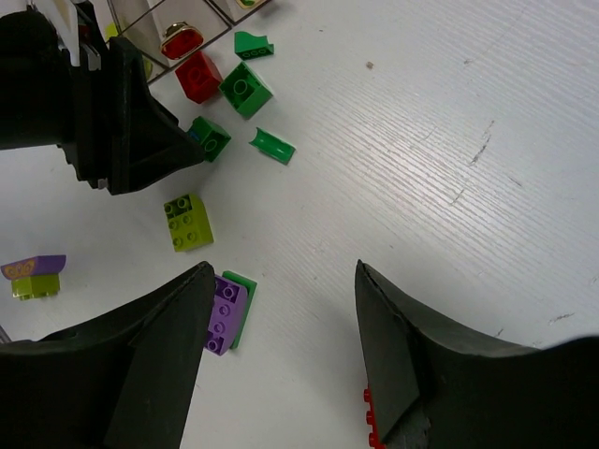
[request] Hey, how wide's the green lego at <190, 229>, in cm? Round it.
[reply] 4 cm
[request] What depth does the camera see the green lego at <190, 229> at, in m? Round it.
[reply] 0.33 m
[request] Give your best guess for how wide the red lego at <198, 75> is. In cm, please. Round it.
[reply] 4 cm
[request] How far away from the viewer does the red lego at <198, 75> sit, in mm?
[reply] 339 mm
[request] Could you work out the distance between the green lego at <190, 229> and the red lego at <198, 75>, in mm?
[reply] 144 mm
